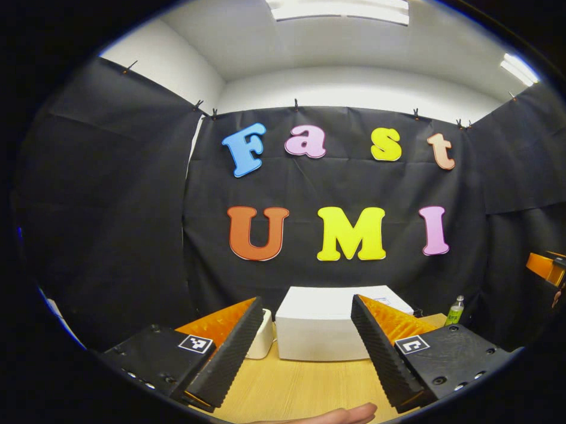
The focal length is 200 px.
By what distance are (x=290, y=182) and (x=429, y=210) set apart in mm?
725

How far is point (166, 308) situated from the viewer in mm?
695

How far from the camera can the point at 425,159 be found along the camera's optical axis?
790 mm

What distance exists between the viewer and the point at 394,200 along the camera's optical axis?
32.00 inches

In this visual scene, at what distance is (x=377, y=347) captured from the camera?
7.0 cm

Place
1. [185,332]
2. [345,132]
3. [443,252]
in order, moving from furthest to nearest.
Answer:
[345,132]
[443,252]
[185,332]

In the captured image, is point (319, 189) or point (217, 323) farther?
point (319, 189)

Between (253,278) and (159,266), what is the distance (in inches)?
18.39

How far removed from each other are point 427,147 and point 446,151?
0.143 m

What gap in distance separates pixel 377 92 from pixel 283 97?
749 millimetres

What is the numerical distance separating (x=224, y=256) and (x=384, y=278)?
2.531ft

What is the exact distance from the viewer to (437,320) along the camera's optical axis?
0.513 meters

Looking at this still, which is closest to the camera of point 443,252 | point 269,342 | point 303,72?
point 269,342

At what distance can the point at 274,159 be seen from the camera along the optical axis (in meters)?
0.953

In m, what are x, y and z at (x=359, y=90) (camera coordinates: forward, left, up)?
(1.010, -0.495, 0.983)

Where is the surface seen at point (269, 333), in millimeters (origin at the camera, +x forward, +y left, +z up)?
(543, 64, -482)

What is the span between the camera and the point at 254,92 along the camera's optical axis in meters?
1.409

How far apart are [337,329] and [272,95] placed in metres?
1.779

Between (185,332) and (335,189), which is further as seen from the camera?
(335,189)

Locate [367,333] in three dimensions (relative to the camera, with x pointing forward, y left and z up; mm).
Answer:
(92, -52, -91)

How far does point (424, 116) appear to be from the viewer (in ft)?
2.790

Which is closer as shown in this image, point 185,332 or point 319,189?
point 185,332

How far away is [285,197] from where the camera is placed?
913mm
